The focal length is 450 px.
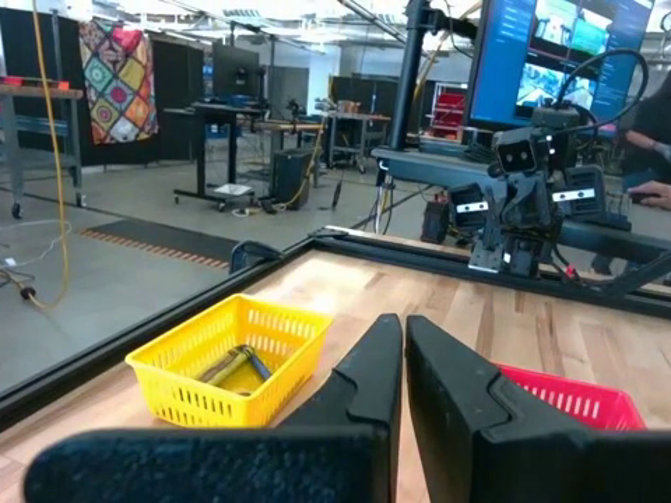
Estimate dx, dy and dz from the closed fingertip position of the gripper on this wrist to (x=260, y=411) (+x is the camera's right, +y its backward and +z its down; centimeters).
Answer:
(-7.3, -23.5, 10.1)

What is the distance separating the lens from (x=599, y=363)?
0.502m

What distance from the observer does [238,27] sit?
5.224 m

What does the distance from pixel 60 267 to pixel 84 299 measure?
535 millimetres

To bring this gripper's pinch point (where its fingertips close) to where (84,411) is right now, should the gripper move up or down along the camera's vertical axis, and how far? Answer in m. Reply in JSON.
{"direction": "down", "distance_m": 0.109}

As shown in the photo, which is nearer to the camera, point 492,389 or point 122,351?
point 492,389

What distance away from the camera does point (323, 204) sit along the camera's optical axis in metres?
4.811

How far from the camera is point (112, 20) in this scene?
5372 millimetres

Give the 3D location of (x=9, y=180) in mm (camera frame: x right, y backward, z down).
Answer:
(-2974, -4300, -644)

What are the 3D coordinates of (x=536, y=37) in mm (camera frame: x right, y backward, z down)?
(479, -1050, -512)

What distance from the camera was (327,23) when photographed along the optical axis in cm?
518.8

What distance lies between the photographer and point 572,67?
116.2 centimetres

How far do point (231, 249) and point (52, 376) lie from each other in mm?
3016

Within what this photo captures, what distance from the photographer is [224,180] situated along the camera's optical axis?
508.5 cm

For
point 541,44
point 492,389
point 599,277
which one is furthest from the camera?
point 541,44

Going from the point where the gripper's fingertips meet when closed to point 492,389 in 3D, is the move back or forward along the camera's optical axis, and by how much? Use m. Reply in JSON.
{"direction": "back", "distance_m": 0.042}

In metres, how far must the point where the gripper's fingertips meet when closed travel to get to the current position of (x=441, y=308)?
0.535

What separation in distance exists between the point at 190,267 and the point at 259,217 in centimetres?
135.2

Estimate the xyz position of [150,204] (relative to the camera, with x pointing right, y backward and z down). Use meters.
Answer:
(-1.711, -4.316, -0.434)

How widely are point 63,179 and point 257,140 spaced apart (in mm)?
2146

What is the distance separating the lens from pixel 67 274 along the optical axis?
2.715 metres

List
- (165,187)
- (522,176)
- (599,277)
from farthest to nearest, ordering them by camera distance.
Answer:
(165,187) > (599,277) > (522,176)

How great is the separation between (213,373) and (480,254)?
0.507 meters

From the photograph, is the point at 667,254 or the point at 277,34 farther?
the point at 277,34

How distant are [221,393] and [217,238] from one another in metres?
3.336

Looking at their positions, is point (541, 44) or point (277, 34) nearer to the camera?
point (541, 44)

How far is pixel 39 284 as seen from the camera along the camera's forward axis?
2571mm
